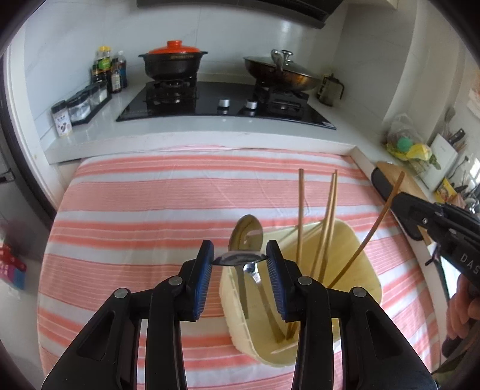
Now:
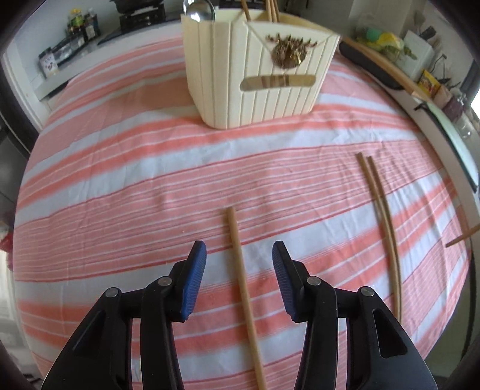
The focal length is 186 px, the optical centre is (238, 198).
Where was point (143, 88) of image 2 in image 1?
[168, 267]
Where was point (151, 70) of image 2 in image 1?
[176, 225]
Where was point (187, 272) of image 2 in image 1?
on the gripper
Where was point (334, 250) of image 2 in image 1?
out of view
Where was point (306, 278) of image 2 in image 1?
on the gripper
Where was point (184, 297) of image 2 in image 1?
on the gripper
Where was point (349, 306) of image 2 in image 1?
on the gripper
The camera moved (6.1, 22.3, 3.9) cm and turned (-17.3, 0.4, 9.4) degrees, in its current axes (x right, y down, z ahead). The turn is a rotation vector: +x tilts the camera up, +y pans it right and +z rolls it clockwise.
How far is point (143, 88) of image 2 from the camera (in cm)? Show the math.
Match in image 1: (168, 267)
Lens distortion: too large to triangulate
Depth ≈ 23.7 cm
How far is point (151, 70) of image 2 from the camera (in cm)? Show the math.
Match in image 1: (176, 225)
Lens distortion: too large to triangulate
Depth ≈ 26.9 cm
